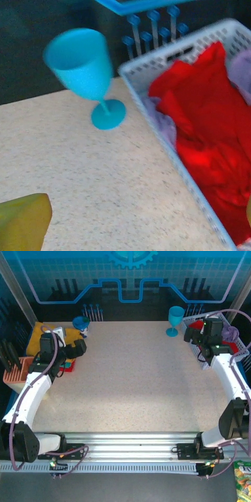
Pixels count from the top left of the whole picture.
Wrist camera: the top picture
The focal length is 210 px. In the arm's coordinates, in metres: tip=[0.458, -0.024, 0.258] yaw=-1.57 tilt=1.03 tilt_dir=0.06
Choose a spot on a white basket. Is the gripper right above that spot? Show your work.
White basket: at (207, 34)
Spot straight below the gripper: (165, 240)
Gap right in the picture ≈ 0.101 m
Gap up in the picture ≈ 0.337 m
Picture right, in the arm's axes = (cos(yaw), sin(yaw)) = (cos(-1.57), sin(-1.57)) = (0.001, -1.000)
Picture up, in the arm's axes = (-sin(yaw), cos(yaw)) = (1.000, 0.001)
Move = gap right × picture right + gap up × picture up = 0.101 × (0.001, -1.000) + 0.337 × (1.000, 0.001) = (0.337, -0.101) m
Target = tip + move = (0.458, -0.024) + (0.337, -0.101) = (0.795, -0.125) m
Distance to move = √(0.337² + (-0.101)²) = 0.352 m
Lined up (within 0.02 m)? 0.352 ≥ 0.02, so no
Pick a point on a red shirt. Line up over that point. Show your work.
Red shirt: at (218, 141)
Spot straight below the gripper: (165, 240)
Gap right in the picture ≈ 0.086 m
Gap up in the picture ≈ 0.123 m
Picture right, in the arm's axes = (cos(yaw), sin(yaw)) = (cos(-1.57), sin(-1.57)) = (0.001, -1.000)
Picture up, in the arm's axes = (-sin(yaw), cos(yaw)) = (1.000, 0.001)
Move = gap right × picture right + gap up × picture up = 0.086 × (0.001, -1.000) + 0.123 × (1.000, 0.001) = (0.123, -0.086) m
Target = tip + move = (0.458, -0.024) + (0.123, -0.086) = (0.581, -0.110) m
Distance to move = √(0.123² + (-0.086)²) = 0.150 m
Lined up before the move (within 0.02 m)? 0.150 ≥ 0.02, so no
